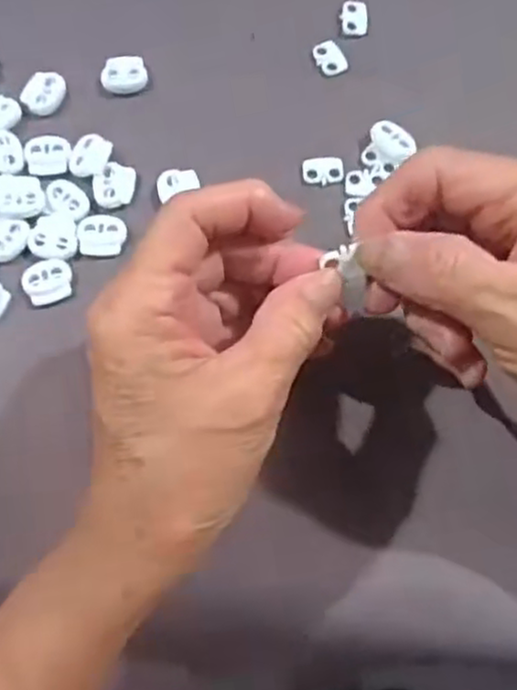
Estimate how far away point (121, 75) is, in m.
0.342
